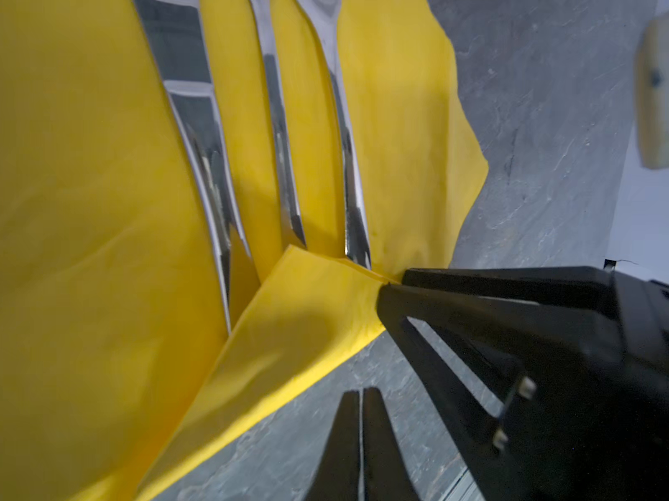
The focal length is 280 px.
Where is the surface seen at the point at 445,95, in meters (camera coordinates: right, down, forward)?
(0.053, -0.069, 0.129)

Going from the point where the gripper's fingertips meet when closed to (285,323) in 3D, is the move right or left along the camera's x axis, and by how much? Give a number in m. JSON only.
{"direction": "left", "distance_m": 0.023}

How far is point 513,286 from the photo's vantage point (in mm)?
107

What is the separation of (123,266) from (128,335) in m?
0.018

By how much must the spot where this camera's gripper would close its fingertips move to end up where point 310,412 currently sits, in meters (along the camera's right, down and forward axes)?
(-0.016, 0.017, 0.032)

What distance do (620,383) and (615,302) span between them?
0.128ft

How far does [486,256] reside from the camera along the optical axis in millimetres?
192

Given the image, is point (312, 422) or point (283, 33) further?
point (312, 422)

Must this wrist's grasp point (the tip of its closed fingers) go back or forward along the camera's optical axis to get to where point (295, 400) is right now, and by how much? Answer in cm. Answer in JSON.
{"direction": "forward", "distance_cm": 2.6}

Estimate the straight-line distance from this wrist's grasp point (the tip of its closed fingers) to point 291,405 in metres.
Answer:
0.036

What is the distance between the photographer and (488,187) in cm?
17.4

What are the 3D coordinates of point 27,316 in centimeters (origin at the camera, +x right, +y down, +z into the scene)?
(-6.9, 1.4, 6.9)

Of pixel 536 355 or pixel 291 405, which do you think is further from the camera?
pixel 291 405

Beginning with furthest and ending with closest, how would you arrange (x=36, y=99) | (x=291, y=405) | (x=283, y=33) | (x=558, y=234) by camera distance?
1. (x=558, y=234)
2. (x=291, y=405)
3. (x=283, y=33)
4. (x=36, y=99)

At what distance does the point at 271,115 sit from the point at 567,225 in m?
0.324

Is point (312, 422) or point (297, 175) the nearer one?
point (297, 175)

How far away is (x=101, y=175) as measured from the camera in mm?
71

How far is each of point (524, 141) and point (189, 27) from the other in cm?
20.7

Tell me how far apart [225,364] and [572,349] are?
9.8 cm

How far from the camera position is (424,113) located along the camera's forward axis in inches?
4.87

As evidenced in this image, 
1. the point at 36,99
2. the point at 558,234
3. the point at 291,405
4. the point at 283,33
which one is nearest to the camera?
the point at 36,99

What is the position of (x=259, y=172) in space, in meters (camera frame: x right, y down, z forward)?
(-0.023, -0.023, 0.091)

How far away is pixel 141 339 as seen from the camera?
0.083 meters

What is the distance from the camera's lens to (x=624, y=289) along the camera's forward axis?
0.087 m

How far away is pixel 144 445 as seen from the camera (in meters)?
0.089

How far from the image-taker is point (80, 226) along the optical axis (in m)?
0.071

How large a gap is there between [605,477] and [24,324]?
13.9 centimetres
